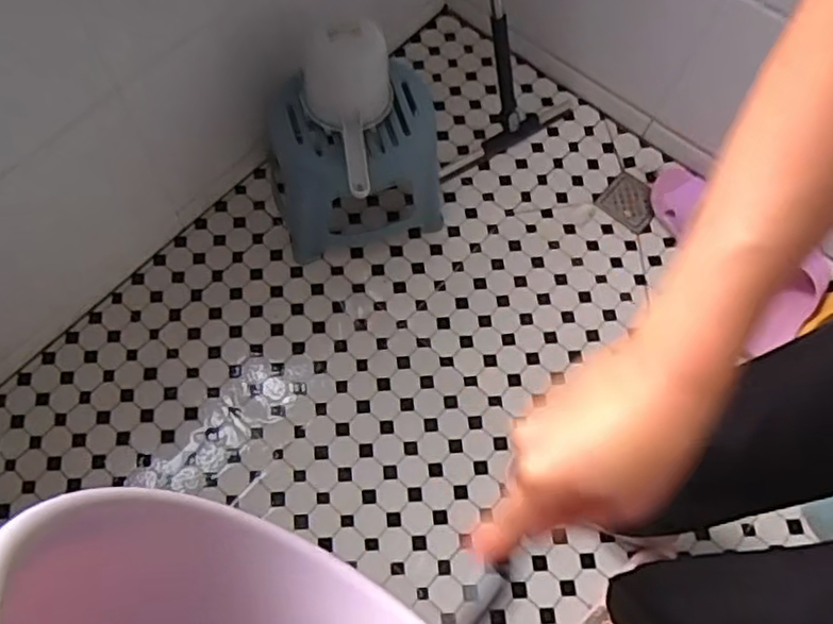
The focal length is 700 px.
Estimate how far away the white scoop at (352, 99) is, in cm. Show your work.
Opposite edges: (353, 20), (353, 196)
Actual size ≈ 25.9 cm
Apparent size = 196 − 20 = 176 px
Distance = focal length × actual size / apparent size = 700 × 25.9 / 176 = 103.0 cm
